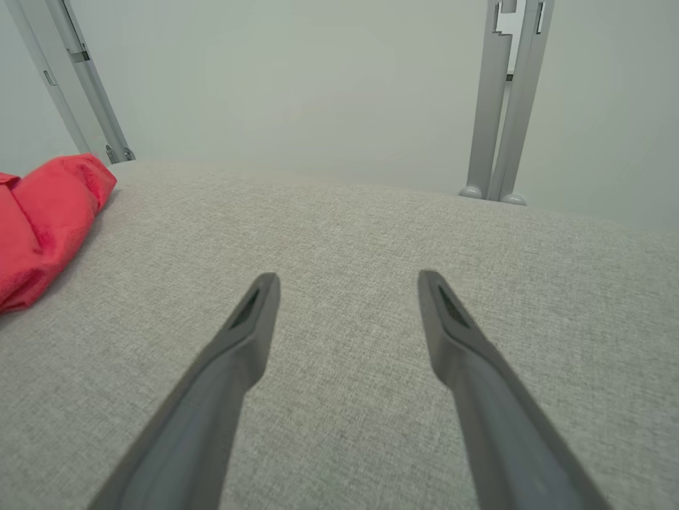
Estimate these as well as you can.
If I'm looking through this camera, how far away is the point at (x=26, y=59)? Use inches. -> 32.3 in
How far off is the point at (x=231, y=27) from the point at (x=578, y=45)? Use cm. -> 59.1 cm
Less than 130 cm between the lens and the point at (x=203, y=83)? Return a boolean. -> True
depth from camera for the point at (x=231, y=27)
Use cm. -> 66.4 cm
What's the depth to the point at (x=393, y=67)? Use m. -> 0.563 m
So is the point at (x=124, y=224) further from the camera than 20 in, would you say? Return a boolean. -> False
